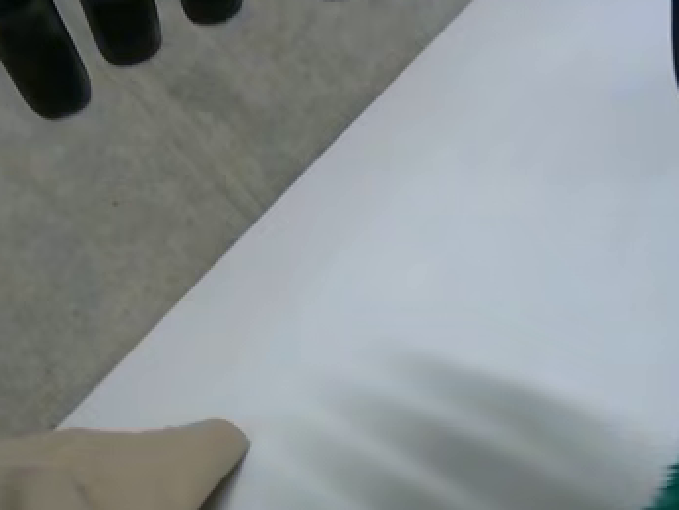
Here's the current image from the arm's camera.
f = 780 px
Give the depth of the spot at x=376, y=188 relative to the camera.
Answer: approx. 0.500 meters
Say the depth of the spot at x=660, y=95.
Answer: approx. 0.347 meters
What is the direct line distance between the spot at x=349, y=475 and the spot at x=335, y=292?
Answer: approx. 0.146 meters
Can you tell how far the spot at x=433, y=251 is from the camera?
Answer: approx. 0.381 meters
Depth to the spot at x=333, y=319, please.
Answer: approx. 0.396 meters
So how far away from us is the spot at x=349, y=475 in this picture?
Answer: approx. 0.290 meters
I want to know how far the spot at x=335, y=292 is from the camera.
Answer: approx. 0.421 meters
